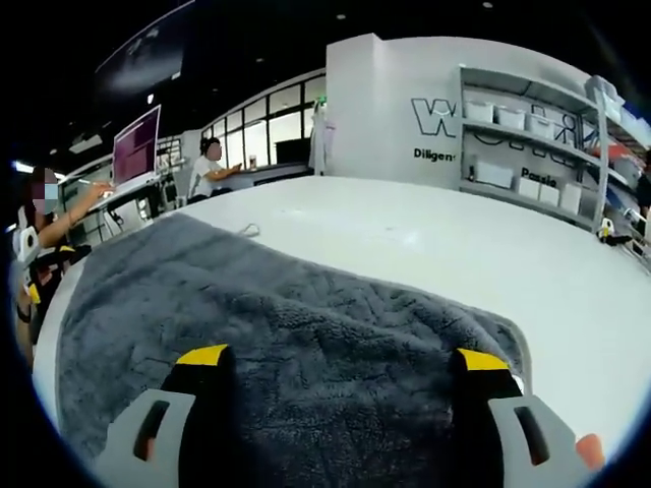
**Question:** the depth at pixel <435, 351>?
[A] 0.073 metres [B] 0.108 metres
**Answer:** B

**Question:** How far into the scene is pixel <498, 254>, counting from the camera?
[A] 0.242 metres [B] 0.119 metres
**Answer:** A

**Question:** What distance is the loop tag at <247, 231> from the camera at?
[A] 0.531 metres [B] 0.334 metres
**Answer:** B

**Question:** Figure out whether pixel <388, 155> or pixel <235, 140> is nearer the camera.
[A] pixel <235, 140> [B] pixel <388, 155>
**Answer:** B

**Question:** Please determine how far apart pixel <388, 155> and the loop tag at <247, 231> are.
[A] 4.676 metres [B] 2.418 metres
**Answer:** B

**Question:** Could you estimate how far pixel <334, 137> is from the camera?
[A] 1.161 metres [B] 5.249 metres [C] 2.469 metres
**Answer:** C

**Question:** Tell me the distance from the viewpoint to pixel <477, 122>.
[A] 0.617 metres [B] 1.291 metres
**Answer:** B

